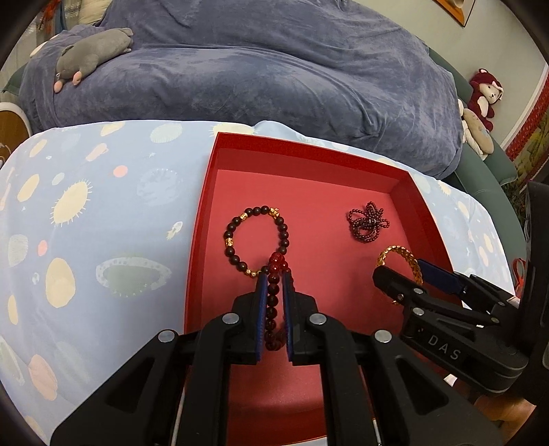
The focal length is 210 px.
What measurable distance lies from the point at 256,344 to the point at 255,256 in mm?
110

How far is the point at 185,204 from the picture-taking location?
0.616ft

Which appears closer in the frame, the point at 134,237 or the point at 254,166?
the point at 134,237

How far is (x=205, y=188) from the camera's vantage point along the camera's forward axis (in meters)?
0.148

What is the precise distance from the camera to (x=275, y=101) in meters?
0.594

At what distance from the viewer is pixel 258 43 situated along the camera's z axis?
0.703 metres

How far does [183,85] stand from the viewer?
51.3cm

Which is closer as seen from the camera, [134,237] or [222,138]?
[134,237]

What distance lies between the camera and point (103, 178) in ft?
0.583

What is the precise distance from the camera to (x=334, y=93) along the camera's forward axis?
611mm

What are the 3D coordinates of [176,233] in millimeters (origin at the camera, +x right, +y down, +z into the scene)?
(-86, 9, 170)

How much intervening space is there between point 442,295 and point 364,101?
743 millimetres

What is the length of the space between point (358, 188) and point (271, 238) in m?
0.143

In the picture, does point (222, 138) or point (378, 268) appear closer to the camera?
point (378, 268)

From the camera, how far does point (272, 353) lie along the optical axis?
5.29 inches

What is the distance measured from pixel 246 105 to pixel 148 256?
1.941ft

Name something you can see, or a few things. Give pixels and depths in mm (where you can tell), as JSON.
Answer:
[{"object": "blue-covered sofa", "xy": [275, 69], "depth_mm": 586}, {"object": "gold chain bangle", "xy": [400, 259]}, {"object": "pale blue spotted cloth", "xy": [103, 213], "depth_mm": 159}]

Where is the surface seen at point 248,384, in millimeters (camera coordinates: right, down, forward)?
(-18, 115, 118)
